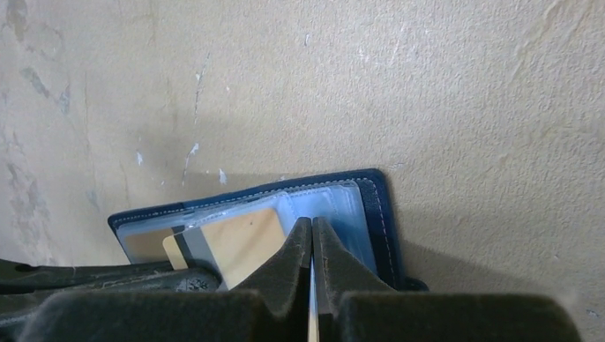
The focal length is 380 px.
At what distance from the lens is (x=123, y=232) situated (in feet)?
0.661

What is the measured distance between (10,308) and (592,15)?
205 mm

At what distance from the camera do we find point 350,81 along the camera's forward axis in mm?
132

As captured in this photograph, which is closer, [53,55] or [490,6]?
[490,6]

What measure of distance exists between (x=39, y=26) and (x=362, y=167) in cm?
24.4

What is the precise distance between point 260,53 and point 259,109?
0.022 metres

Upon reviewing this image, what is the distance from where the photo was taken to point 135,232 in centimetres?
19.7

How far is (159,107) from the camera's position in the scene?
20.3 centimetres

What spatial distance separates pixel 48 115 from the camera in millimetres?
289

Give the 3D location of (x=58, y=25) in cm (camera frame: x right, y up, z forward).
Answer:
(-14.9, 8.9, 24.2)

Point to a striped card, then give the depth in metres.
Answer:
(232, 244), 0.167 metres

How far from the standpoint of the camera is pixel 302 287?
0.080m

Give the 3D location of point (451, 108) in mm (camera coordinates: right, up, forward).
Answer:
(45, 19, 114)

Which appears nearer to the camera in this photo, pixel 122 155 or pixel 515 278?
pixel 515 278

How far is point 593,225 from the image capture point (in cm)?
9.9

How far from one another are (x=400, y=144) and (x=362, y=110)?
0.70 inches

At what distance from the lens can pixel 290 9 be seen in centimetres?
13.9

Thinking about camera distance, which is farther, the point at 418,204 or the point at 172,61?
the point at 172,61
